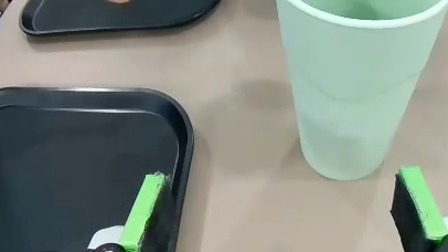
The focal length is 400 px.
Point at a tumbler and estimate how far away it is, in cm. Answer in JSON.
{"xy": [361, 47], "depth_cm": 16.1}
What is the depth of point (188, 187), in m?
0.282
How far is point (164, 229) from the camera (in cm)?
12.1
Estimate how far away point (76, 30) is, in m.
0.393
